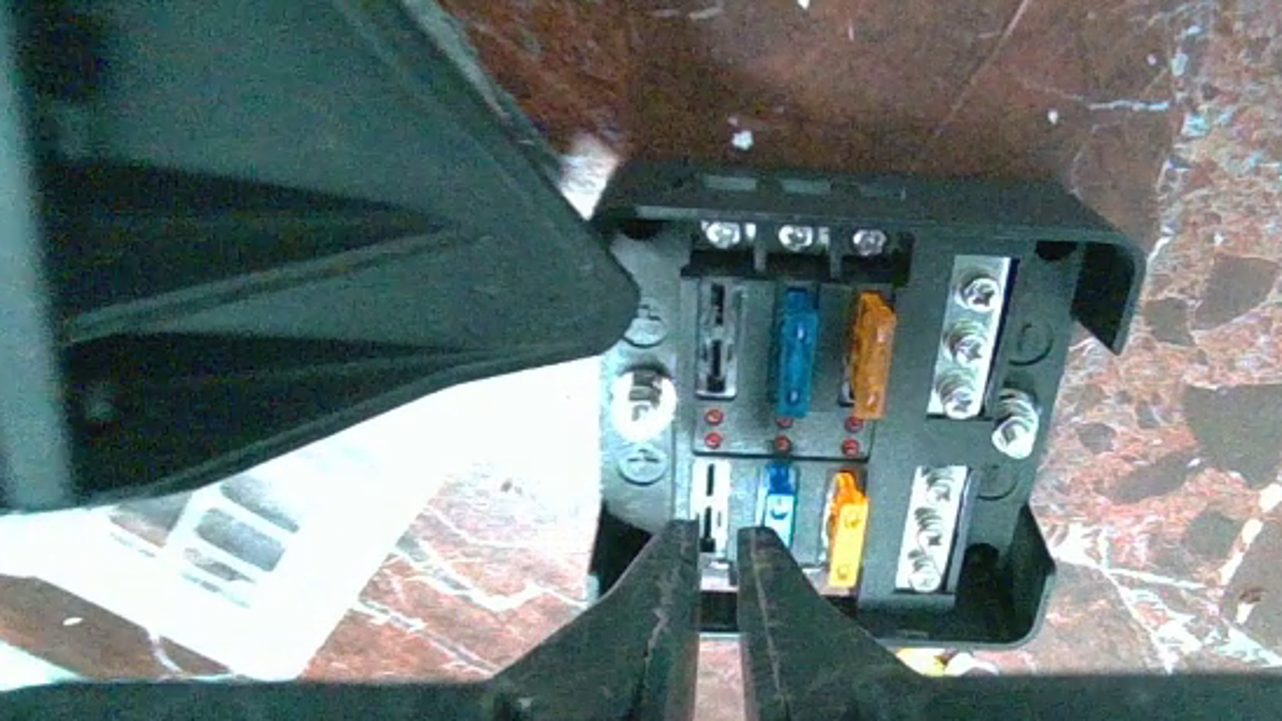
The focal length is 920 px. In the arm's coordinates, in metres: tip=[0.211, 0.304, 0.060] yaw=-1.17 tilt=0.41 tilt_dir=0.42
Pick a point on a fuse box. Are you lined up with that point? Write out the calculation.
Fuse box: pixel (836, 364)
Spot straight below the gripper: (694, 474)
Offset right in the picture ~ 0.025 m
Offset up in the picture ~ 0.022 m
Picture right, in the arm's axes = (cos(yaw), sin(yaw)) = (cos(-1.17), sin(-1.17)) = (0.390, -0.921)
Picture up, in the arm's axes = (-sin(yaw), cos(yaw)) = (0.921, 0.390)
Move = offset right * picture right + offset up * picture up = 0.025 * (0.390, -0.921) + 0.022 * (0.921, 0.390) = (0.030, -0.014) m
Target = tip + move = (0.211, 0.304) + (0.030, -0.014) = (0.241, 0.290) m
Length of the move = sqrt(0.030**2 + (-0.014)**2) = 0.033 m
Lined up (within 0.02 m)? 0.033 >= 0.02, so no
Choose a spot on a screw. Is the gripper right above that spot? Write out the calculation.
Screw: pixel (871, 244)
Spot straight below the gripper: (694, 474)
Offset right in the picture ~ 0.030 m
Offset up in the picture ~ 0.042 m
Picture right, in the arm's axes = (cos(yaw), sin(yaw)) = (cos(-1.17), sin(-1.17)) = (0.390, -0.921)
Picture up, in the arm's axes = (-sin(yaw), cos(yaw)) = (0.921, 0.390)
Move = offset right * picture right + offset up * picture up = 0.030 * (0.390, -0.921) + 0.042 * (0.921, 0.390) = (0.050, -0.011) m
Target = tip + move = (0.211, 0.304) + (0.050, -0.011) = (0.261, 0.293) m
Length of the move = sqrt(0.050**2 + (-0.011)**2) = 0.051 m
Lined up (within 0.02 m)? 0.051 >= 0.02, so no
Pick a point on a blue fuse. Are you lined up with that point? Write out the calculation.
Blue fuse: pixel (798, 305)
Spot straight below the gripper: (694, 474)
Offset right in the picture ~ 0.018 m
Offset up in the picture ~ 0.034 m
Picture right, in the arm's axes = (cos(yaw), sin(yaw)) = (cos(-1.17), sin(-1.17)) = (0.390, -0.921)
Picture up, in the arm's axes = (-sin(yaw), cos(yaw)) = (0.921, 0.390)
Move = offset right * picture right + offset up * picture up = 0.018 * (0.390, -0.921) + 0.034 * (0.921, 0.390) = (0.038, -0.003) m
Target = tip + move = (0.211, 0.304) + (0.038, -0.003) = (0.249, 0.301) m
Length of the move = sqrt(0.038**2 + (-0.003)**2) = 0.038 m
Lined up (within 0.02 m)? 0.038 >= 0.02, so no
